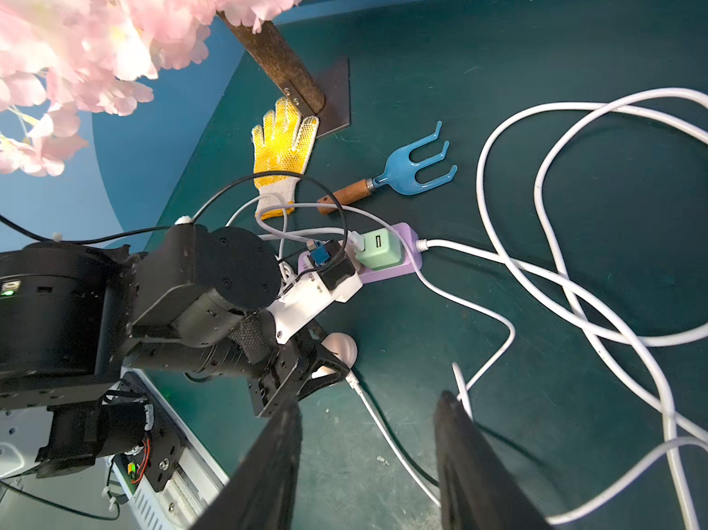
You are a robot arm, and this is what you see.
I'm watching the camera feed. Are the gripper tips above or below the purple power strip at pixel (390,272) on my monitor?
below

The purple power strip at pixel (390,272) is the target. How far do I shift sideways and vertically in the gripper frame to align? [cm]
right by 3.0 centimeters and down by 10.4 centimeters

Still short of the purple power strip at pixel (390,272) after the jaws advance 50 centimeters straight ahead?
no

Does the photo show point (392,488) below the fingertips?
yes

